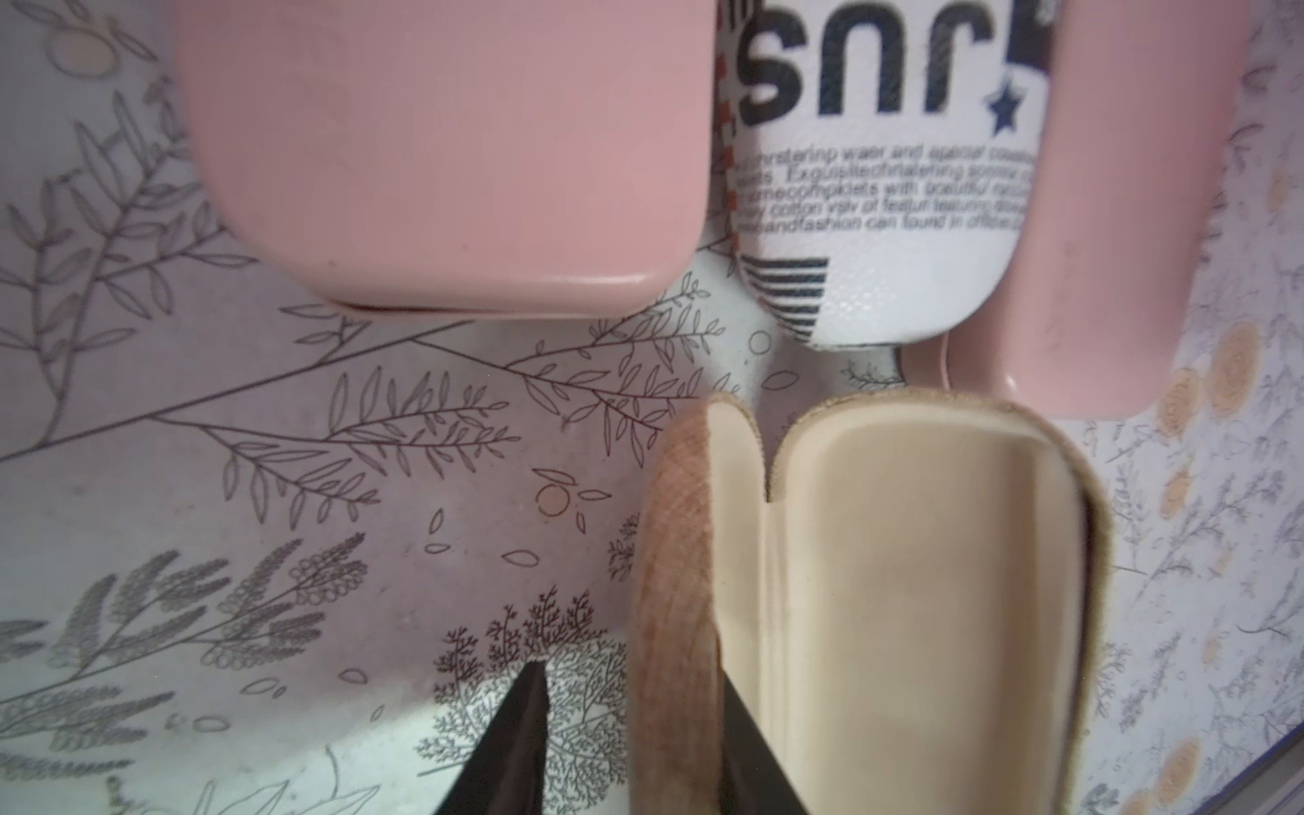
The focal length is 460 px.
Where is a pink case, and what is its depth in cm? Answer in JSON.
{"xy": [450, 157], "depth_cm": 5.9}
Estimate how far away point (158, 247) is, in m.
0.07
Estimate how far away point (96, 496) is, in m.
0.08
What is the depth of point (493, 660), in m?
0.10
